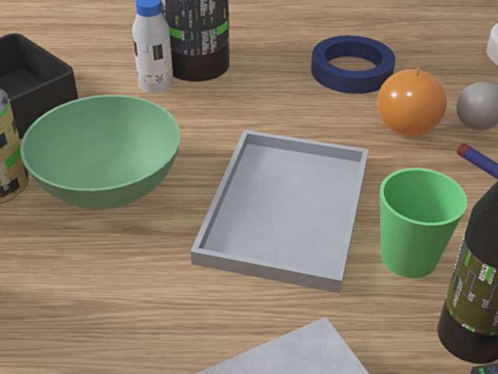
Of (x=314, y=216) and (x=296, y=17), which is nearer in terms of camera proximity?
(x=314, y=216)

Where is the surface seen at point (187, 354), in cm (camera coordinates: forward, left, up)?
(58.8, 5.2, -14.2)

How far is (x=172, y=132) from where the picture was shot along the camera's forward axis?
0.746m

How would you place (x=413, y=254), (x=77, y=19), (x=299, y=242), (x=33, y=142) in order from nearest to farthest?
(x=413, y=254), (x=299, y=242), (x=33, y=142), (x=77, y=19)

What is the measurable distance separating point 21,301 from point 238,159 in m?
0.276

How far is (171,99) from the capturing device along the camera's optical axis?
87.8 centimetres

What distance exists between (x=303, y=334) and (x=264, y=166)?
9.94 inches

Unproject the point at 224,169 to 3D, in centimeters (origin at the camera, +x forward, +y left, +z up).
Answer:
(77.3, 2.7, 2.0)

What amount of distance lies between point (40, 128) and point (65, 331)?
0.242 metres

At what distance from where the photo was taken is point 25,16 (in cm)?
104.2

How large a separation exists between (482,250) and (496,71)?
49.8 cm

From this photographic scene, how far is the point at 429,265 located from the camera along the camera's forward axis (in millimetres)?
641

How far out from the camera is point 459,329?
22.36 inches

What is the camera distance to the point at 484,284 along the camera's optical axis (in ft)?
1.717

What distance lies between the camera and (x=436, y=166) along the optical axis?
0.780 m

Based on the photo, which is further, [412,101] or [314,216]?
[412,101]

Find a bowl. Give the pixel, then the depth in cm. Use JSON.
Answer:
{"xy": [101, 150], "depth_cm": 78.4}

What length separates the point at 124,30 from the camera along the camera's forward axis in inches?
39.81
